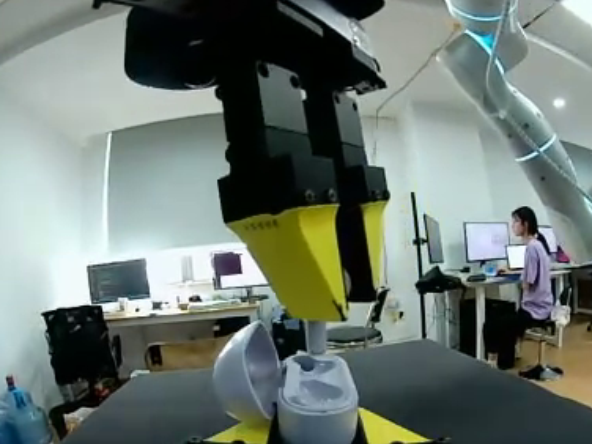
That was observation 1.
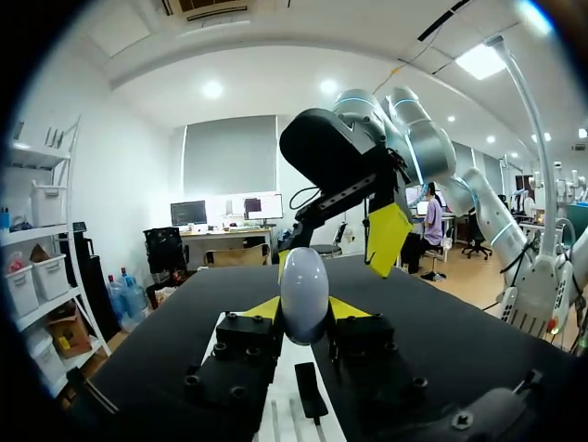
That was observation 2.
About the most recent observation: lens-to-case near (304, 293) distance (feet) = 0.3
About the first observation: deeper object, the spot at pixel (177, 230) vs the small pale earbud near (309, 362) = spot at pixel (177, 230)
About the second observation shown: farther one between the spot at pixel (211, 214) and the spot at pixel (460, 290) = spot at pixel (211, 214)
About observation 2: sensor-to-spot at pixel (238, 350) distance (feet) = 0.2
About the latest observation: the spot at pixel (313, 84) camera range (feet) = 6.6
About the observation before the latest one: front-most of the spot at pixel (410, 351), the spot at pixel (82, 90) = spot at pixel (410, 351)
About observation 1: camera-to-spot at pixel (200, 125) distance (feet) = 9.8
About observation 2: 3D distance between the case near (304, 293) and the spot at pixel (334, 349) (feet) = 0.1
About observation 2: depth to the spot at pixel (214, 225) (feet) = 8.5
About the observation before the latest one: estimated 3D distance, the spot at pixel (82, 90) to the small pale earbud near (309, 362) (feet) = 9.5
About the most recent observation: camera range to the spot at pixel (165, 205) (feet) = 8.5
